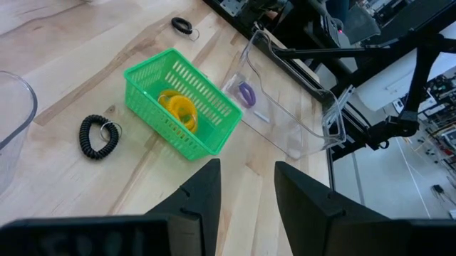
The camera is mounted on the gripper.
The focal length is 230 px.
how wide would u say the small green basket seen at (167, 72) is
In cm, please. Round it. 16 cm
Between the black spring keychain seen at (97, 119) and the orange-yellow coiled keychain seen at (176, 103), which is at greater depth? the orange-yellow coiled keychain
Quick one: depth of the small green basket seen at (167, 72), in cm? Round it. 38 cm
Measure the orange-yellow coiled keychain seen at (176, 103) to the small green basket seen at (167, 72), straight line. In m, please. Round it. 0.07 m
